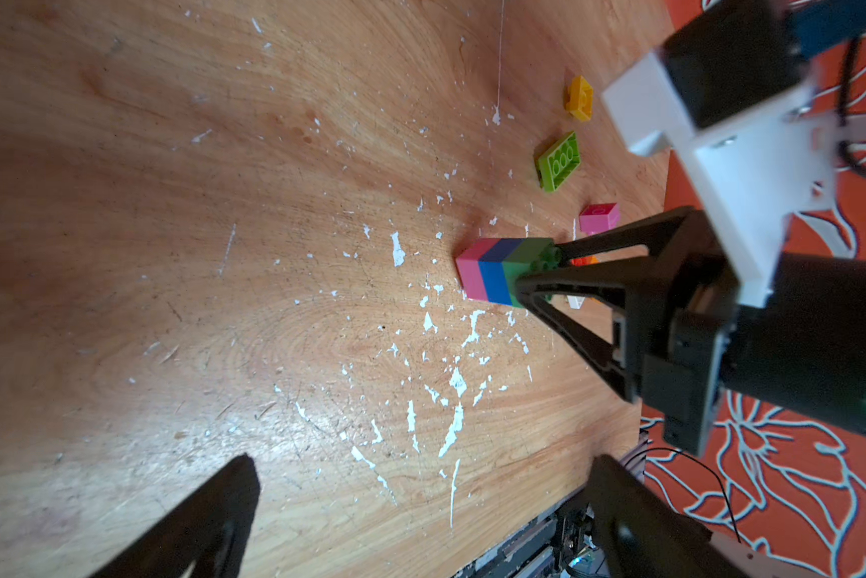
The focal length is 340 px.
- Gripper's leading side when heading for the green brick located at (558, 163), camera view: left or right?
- Right
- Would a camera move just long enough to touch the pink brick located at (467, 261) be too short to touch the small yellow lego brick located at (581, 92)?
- Yes
